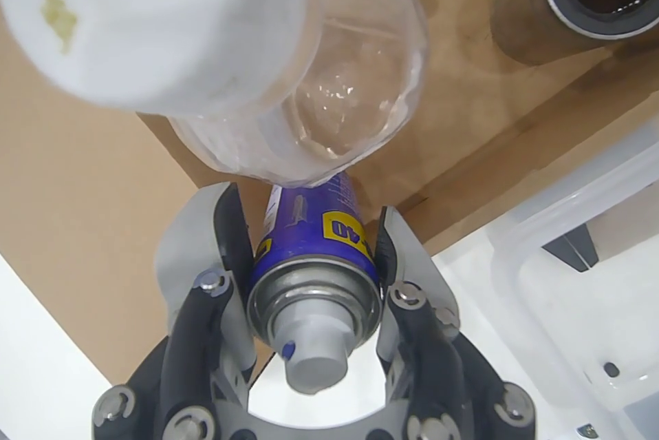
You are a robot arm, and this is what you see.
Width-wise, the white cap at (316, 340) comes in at 2.3 cm.
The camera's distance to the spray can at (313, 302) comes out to 10.0 cm.
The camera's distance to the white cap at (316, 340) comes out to 9.2 cm.
